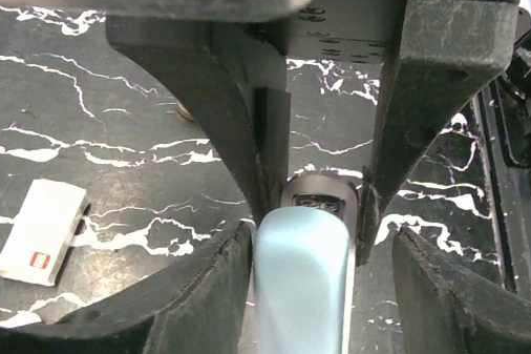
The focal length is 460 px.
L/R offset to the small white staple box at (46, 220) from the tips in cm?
15.3 cm to the left.

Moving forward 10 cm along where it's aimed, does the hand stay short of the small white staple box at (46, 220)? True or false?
False.

